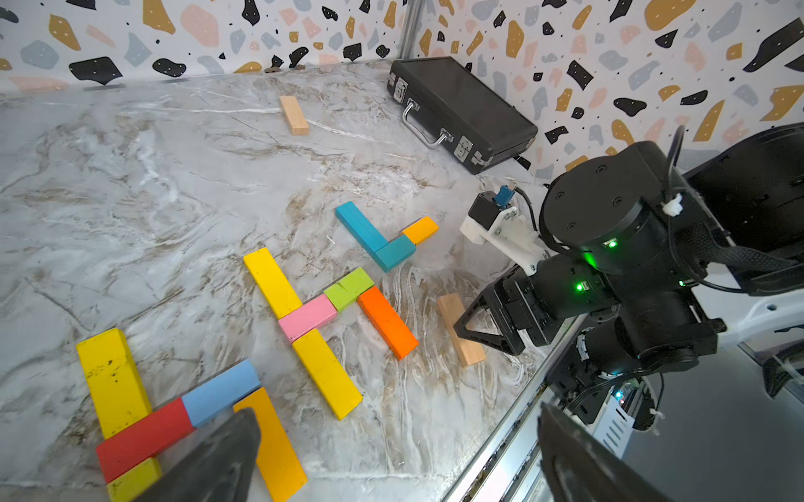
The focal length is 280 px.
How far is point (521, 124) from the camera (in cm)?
61.3
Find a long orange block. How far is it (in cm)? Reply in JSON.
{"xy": [387, 322], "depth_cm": 34.6}
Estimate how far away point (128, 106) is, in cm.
42.8
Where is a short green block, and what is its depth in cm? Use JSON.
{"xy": [347, 288], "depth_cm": 35.3}
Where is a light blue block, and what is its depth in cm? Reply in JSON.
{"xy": [220, 391], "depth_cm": 26.3}
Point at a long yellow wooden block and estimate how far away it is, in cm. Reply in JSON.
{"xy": [272, 283], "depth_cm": 33.1}
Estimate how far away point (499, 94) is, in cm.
67.2
